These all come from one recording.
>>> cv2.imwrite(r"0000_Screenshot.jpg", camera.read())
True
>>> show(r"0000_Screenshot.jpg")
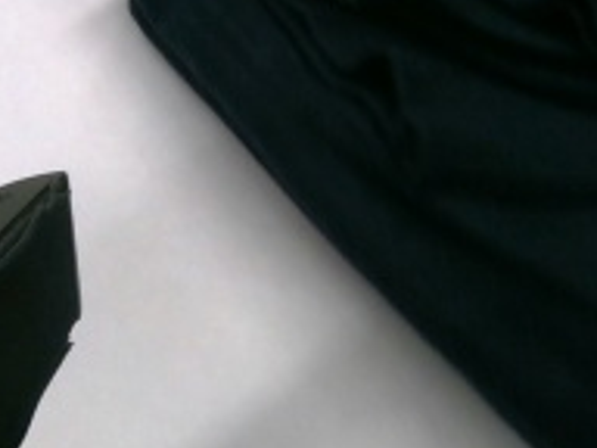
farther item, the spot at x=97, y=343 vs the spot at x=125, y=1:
spot at x=125, y=1
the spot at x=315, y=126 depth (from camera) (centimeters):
18.1
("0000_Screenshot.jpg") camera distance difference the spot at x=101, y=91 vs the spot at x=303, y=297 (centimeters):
4.0
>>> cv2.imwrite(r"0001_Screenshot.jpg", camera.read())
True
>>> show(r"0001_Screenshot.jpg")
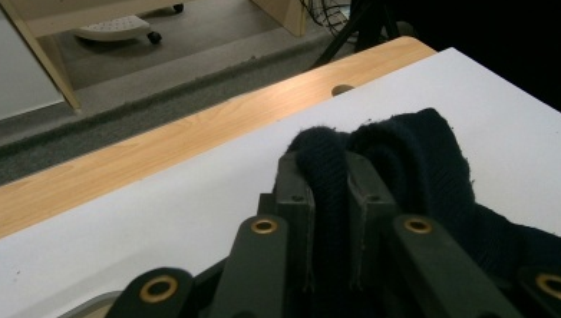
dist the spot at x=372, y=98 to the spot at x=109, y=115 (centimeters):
120.8
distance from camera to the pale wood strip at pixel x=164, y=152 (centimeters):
44.1
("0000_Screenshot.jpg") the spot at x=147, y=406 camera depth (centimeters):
14.9
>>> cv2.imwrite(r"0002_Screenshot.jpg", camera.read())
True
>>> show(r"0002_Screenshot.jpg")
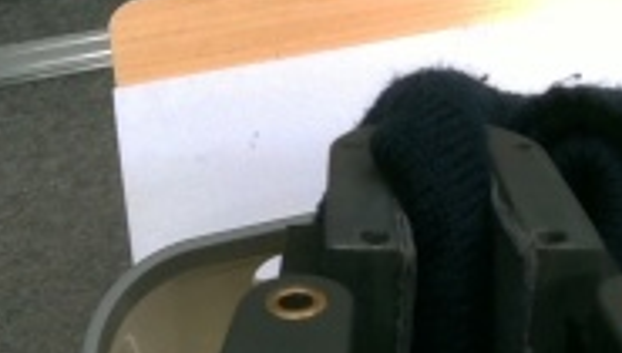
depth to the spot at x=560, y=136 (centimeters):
12.6
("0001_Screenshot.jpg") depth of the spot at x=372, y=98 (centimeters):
49.4
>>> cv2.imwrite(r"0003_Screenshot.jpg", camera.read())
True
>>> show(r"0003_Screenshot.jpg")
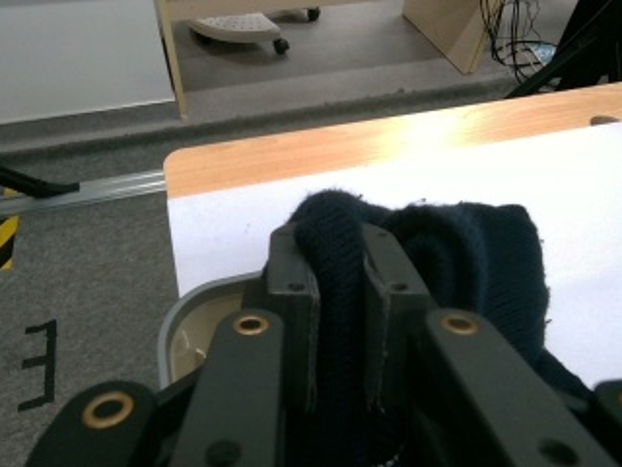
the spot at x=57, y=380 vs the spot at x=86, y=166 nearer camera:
spot at x=57, y=380
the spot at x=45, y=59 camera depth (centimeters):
117.3
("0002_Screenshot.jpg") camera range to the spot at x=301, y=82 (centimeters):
40.0
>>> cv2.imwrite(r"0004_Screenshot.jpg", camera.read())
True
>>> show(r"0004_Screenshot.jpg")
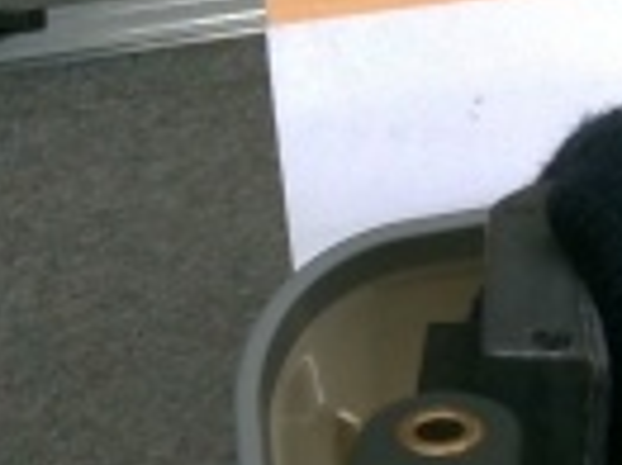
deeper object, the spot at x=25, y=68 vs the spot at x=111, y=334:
spot at x=25, y=68
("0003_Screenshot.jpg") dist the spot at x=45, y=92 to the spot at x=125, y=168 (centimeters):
33.0
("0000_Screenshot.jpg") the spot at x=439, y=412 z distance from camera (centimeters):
14.8
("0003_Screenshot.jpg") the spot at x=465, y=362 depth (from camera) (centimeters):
6.4
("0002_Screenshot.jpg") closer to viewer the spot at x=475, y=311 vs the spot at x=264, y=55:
spot at x=475, y=311
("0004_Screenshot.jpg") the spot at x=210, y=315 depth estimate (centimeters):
105.3
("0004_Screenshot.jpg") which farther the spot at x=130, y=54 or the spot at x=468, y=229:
spot at x=130, y=54
